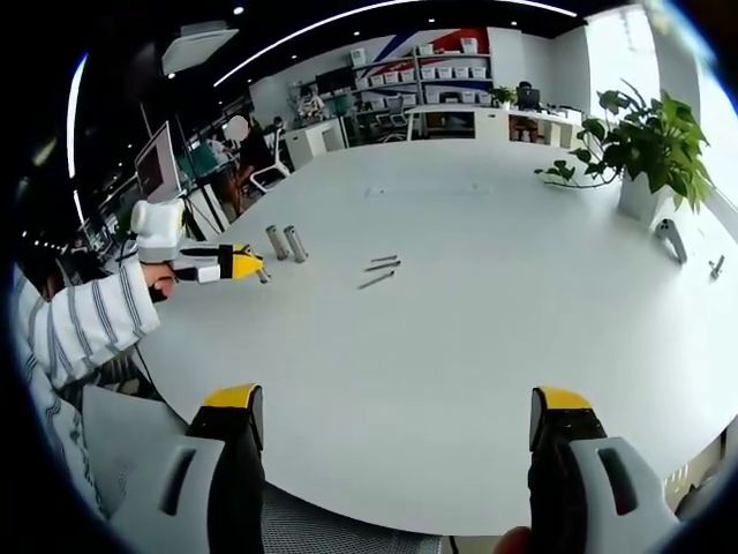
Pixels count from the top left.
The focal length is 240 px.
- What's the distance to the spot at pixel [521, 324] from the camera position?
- About 245 mm
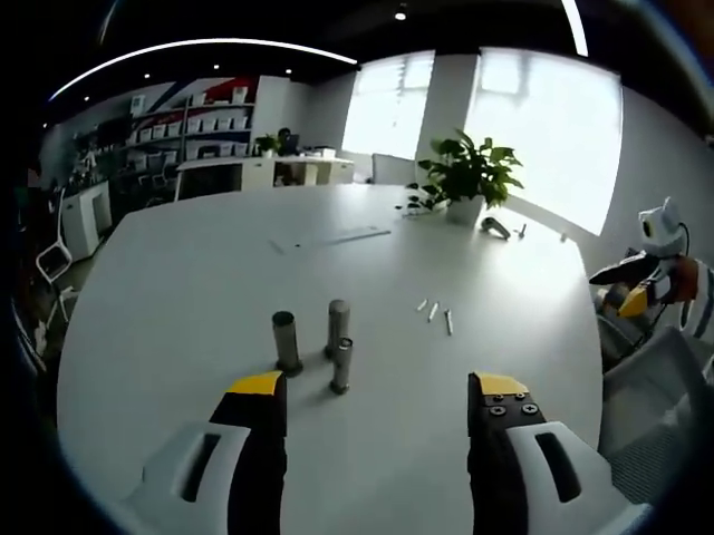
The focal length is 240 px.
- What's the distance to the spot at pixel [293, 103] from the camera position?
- About 4148 mm
